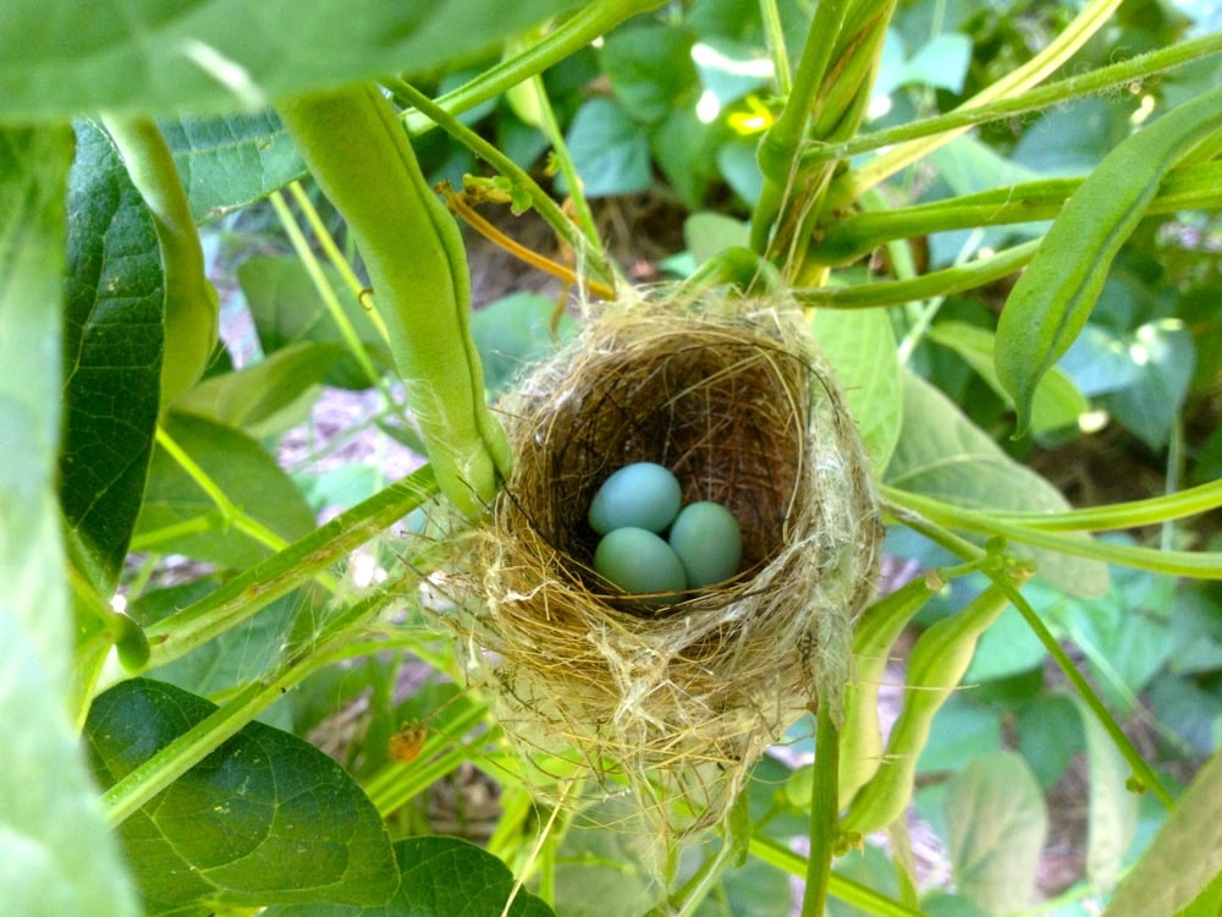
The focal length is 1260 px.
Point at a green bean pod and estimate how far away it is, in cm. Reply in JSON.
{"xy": [409, 279], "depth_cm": 17.0}
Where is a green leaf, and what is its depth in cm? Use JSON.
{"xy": [108, 353], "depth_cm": 20.0}
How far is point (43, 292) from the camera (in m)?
0.123
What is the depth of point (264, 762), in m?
0.210
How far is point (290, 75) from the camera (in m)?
0.113
